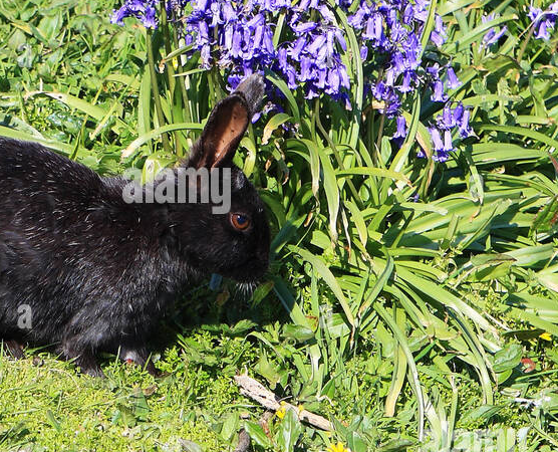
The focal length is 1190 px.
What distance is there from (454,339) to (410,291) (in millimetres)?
322

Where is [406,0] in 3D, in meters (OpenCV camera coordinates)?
(0.60, -1.06, 5.71)

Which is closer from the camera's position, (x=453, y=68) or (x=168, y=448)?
(x=168, y=448)

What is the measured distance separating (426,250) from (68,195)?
1.72m

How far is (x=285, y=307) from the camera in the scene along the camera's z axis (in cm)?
572

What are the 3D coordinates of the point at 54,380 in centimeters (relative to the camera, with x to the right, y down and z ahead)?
(-101, 70, 532)

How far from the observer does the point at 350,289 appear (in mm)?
5724

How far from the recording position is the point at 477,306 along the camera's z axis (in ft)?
19.0

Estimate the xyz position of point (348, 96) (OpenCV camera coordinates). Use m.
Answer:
(0.32, -0.60, 5.55)

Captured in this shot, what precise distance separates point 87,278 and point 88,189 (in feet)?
1.50

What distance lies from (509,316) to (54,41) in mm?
2925

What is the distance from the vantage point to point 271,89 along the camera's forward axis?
5600 mm

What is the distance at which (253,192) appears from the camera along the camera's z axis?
5488 millimetres

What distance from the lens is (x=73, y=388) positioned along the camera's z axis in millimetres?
5310

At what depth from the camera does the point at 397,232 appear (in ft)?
19.1

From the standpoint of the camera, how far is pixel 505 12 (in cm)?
651

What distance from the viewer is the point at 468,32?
6167 mm

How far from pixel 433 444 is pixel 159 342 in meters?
1.39

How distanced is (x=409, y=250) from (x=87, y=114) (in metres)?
1.87
